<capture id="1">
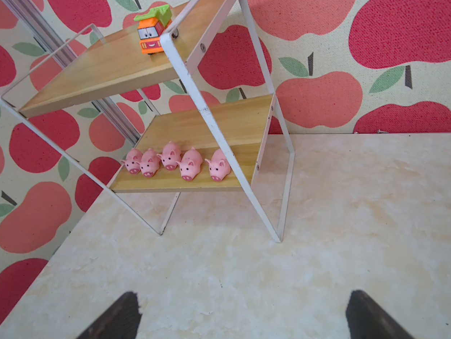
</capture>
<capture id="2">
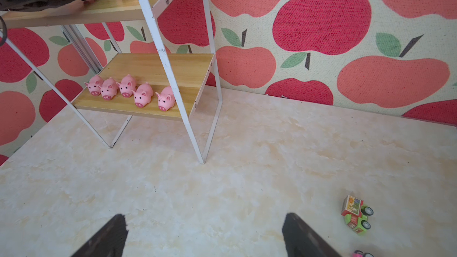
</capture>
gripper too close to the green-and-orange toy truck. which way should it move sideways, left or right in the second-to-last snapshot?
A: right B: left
A
